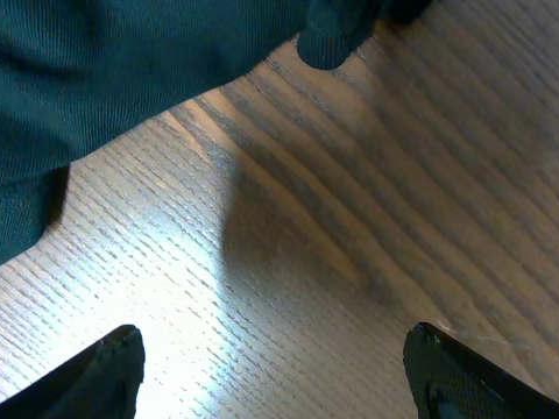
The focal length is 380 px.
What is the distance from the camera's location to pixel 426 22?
0.140m

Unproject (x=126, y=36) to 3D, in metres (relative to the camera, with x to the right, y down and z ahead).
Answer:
(-0.051, -0.057, 0.124)

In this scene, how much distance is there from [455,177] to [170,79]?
11.1cm

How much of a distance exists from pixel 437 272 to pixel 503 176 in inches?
1.78

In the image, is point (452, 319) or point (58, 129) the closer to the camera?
point (58, 129)

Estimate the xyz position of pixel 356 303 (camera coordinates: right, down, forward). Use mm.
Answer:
(30, 37, 149)

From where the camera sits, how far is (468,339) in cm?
15.1

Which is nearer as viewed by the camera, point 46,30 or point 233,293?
point 46,30

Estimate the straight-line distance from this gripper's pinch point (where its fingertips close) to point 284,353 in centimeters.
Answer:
5.9

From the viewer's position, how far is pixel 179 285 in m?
0.146

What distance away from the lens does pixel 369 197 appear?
14.5 centimetres

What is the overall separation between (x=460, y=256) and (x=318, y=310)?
0.059 meters

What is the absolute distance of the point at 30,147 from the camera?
4.77 inches

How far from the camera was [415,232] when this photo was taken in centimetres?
14.7

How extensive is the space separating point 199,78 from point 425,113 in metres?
0.084

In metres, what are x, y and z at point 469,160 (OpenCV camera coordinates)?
(0.073, -0.019, 0.145)

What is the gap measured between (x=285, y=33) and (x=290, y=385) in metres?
0.133

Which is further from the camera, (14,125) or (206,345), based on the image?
(206,345)

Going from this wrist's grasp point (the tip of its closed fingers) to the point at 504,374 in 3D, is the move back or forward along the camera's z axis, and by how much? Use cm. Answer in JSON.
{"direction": "back", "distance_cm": 2.8}

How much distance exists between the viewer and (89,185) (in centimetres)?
14.2

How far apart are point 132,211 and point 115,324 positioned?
4.5 centimetres

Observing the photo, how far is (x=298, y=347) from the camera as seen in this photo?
15.0cm

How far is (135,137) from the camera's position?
5.56 inches

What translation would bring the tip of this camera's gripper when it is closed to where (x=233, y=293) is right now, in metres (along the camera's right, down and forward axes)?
(-0.016, -0.001, 0.052)

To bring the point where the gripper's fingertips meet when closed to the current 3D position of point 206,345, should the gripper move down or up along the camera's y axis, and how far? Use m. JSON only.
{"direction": "down", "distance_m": 0.020}
